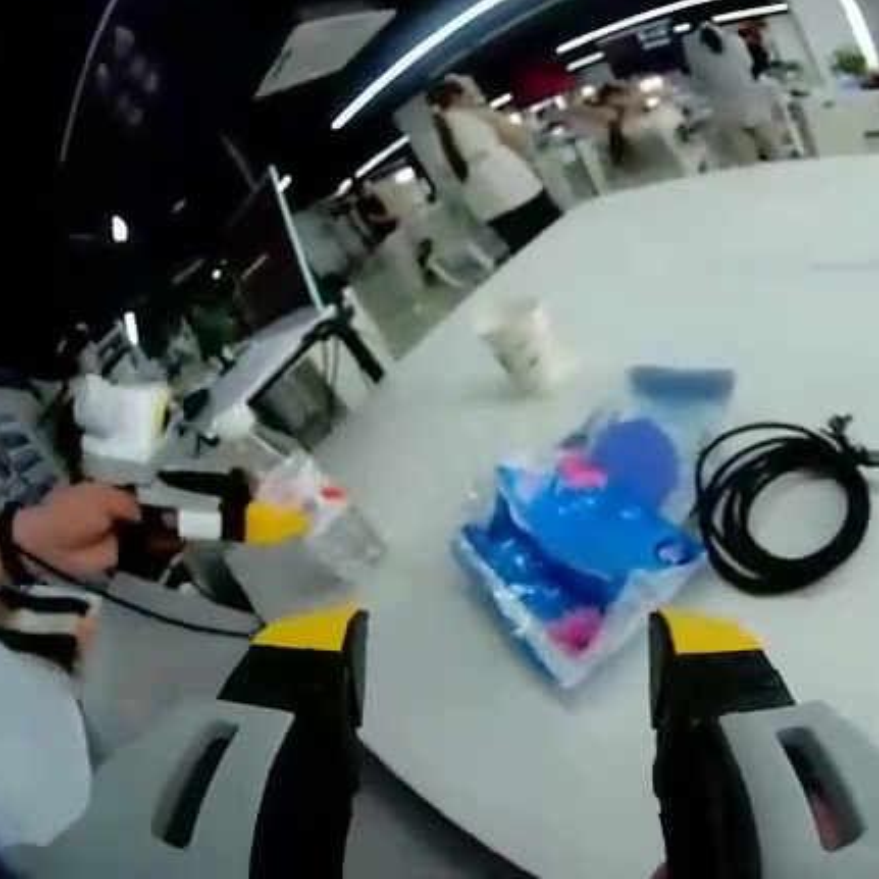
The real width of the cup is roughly 5.7 cm.
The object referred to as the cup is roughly 9.6 cm long.
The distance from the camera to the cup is 39.2 cm.
